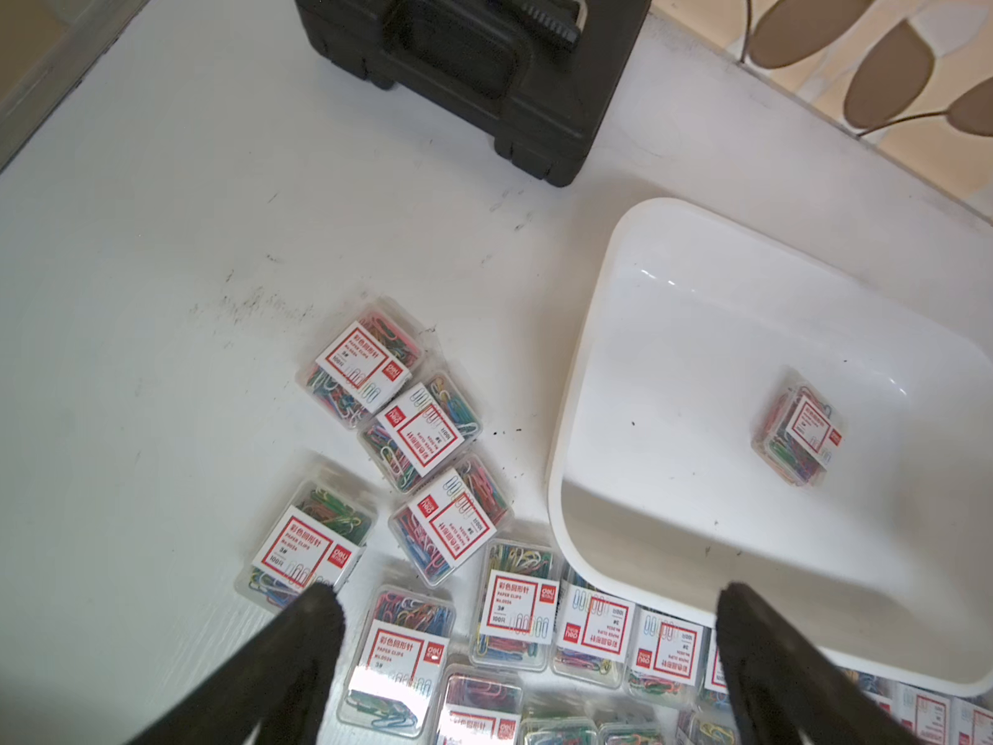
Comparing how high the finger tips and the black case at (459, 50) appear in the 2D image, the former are lower.
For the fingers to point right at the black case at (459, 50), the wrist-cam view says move up.
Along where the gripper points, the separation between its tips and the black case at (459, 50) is 32.3 cm.
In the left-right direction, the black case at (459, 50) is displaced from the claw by 5.4 cm to the left.
